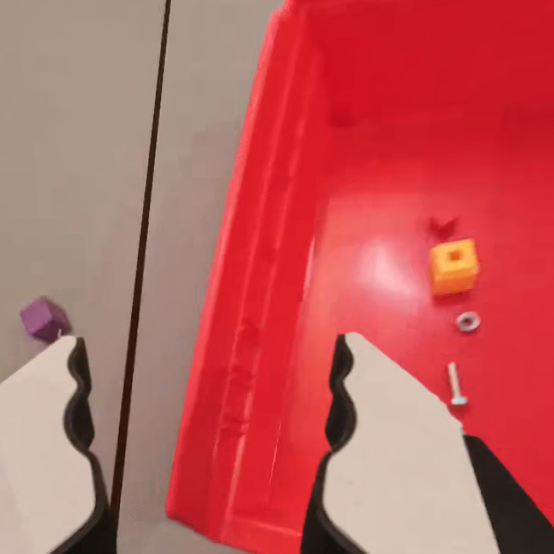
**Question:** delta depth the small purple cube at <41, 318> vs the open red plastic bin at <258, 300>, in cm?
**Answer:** 8.0cm behind.

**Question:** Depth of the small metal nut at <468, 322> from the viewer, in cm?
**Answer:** Maybe 26.5cm.

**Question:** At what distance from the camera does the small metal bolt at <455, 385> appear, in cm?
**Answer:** The camera is 24.4cm from the small metal bolt at <455, 385>.

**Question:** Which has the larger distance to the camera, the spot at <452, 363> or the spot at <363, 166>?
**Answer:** The farther one is the spot at <363, 166>.

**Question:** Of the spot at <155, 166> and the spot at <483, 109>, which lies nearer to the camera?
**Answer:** The spot at <483, 109> is the nearer one.

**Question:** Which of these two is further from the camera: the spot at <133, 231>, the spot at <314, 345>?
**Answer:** The spot at <133, 231> is further away.

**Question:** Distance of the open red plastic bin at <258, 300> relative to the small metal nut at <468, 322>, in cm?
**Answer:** 12.0cm or so.

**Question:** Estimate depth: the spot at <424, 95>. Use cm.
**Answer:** The depth is 32.1cm.

